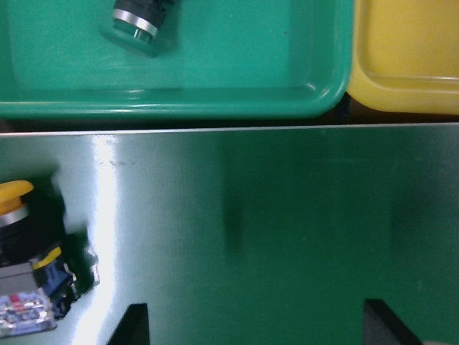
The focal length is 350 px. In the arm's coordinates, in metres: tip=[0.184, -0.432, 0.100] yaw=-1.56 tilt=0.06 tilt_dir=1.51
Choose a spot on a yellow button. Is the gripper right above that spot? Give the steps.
Yellow button: pixel (2, 200)
Going straight down, the gripper lands at: (252, 279)
Offset right in the image ≈ -0.120 m
Offset up in the image ≈ 0.050 m
Image right, in the arm's axes = (cos(yaw), sin(yaw)) = (cos(-1.56), sin(-1.56)) = (0.011, -1.000)
Image up, in the arm's axes = (-sin(yaw), cos(yaw)) = (1.000, 0.011)
Move = offset right · image right + offset up · image up = -0.120 · (0.011, -1.000) + 0.050 · (1.000, 0.011) = (0.049, 0.121) m
Goal = tip + move = (0.184, -0.432) + (0.049, 0.121) = (0.233, -0.311) m
Distance to move = √(0.049² + 0.121²) = 0.131 m
Lined up (within 0.02 m)? 0.131 ≥ 0.02, so no
